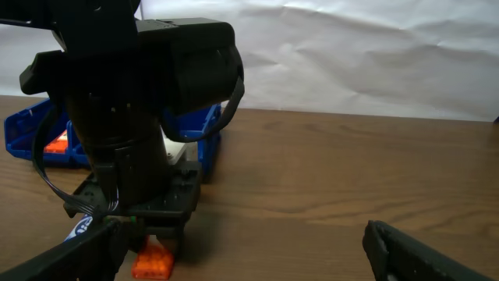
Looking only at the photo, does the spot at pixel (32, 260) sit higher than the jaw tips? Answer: no
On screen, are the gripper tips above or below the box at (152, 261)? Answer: above
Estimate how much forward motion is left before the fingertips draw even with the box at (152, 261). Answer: ~9.1 centimetres
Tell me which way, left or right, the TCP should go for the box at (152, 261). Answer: left
